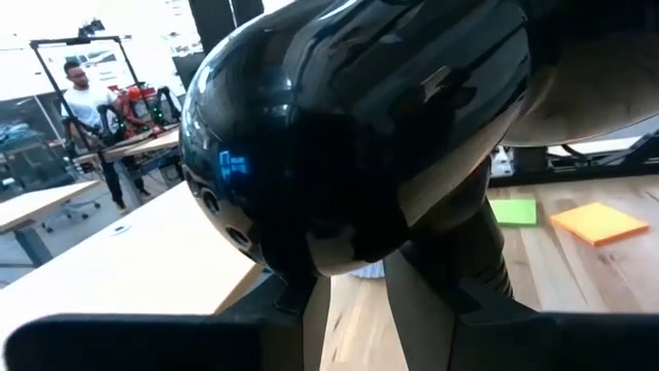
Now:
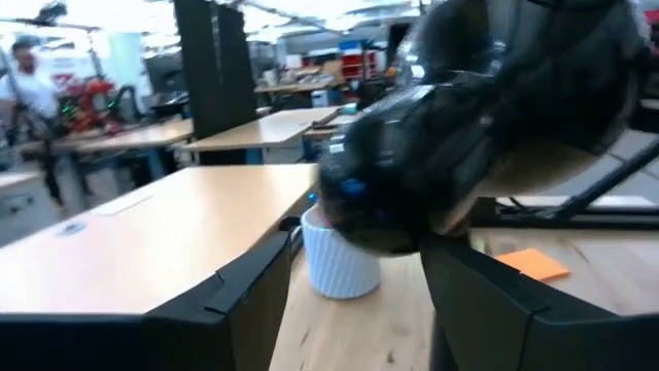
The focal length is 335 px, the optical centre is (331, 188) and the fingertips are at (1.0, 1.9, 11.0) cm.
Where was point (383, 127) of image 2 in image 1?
[280, 43]
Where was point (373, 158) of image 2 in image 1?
[257, 100]
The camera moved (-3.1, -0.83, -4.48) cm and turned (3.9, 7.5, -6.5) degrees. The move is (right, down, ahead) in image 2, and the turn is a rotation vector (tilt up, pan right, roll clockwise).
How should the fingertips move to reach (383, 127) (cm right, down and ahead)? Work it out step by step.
Same point in image 1: (280, 43)
Lens distortion: small
Without the rotation = (280, 43) rotated by (-3.9, -7.5, 6.5) degrees = (252, 59)
Shift in x = 252 - 383 = -131 px
Pixels from centre = 252 - 331 = -79 px
Depth = (focal length · move right - pixels from centre · move ahead) / shift = (335 · (-3.1) - (-79) · (-4.48)) / (-131) = (-1038.5 - 353.92) / (-131) = -1392.42 / (-131) = 10.6 cm
Right of the camera = (x - centre x) · depth / focal length = (383 - 331) · 10.6 / 335 = 1.6 cm
Down from the camera = (y - centre y) · depth / focal length = (127 - 188) · 10.6 / 335 = -1.9 cm
From the fingertips = (right, down, depth) - fingertips = (1.6, -1.9, 10.6) - (1.0, 1.9, 11.0) = (0.6, -3.8, -0.4) cm
If I closed now, would that point be between the fingertips? no
